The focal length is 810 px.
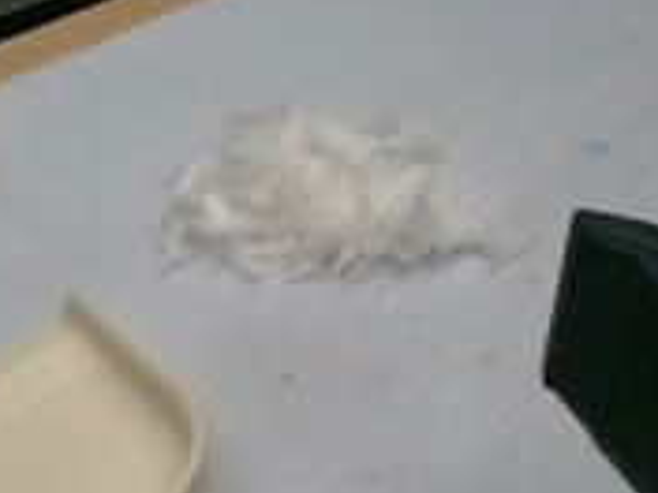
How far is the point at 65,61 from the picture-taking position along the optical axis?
1.501 feet

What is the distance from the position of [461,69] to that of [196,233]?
182 mm

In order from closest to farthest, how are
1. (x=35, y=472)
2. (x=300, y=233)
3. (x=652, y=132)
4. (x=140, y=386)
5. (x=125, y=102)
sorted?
(x=35, y=472), (x=140, y=386), (x=300, y=233), (x=652, y=132), (x=125, y=102)

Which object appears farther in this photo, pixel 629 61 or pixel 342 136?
pixel 629 61

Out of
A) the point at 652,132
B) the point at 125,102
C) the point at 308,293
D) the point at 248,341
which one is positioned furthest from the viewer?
the point at 125,102

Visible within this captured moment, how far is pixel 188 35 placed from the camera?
18.91 inches

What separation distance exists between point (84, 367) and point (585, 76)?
0.288 meters

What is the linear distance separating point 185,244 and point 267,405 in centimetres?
9.2

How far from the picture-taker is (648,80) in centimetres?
42.0

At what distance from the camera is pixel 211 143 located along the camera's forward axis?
38.2 centimetres

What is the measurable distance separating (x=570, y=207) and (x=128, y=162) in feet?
0.620

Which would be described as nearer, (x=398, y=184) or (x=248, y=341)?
(x=248, y=341)

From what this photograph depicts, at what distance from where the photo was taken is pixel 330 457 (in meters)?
0.235

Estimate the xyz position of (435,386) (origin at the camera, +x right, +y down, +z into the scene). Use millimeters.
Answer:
(32, 44, 259)

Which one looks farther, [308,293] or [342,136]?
[342,136]

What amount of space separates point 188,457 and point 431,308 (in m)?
0.106

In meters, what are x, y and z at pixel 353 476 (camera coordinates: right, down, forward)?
(0.006, 0.066, 0.231)

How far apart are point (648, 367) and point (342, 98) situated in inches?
13.16

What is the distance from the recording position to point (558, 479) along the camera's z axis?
231mm

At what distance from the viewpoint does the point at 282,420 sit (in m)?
0.246

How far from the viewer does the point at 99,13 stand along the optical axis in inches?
22.04

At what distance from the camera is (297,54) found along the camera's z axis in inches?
17.90

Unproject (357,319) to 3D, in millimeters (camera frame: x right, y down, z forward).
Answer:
(9, 26, 284)
